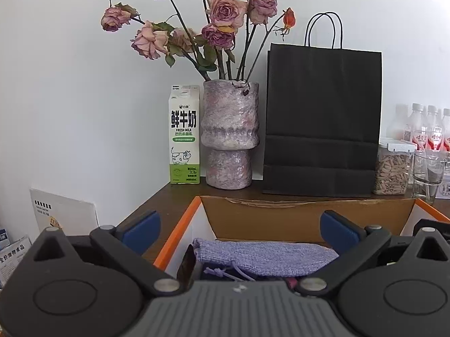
Cropping away the half of the image with the black paper bag located at <323, 95>, which half would be kept, left or right?
Answer:
Left.
Splitting the image down the middle and listing items per half, on which half's list, left or right, does the black paper bag located at <323, 95> not appear?
Answer:
Left.
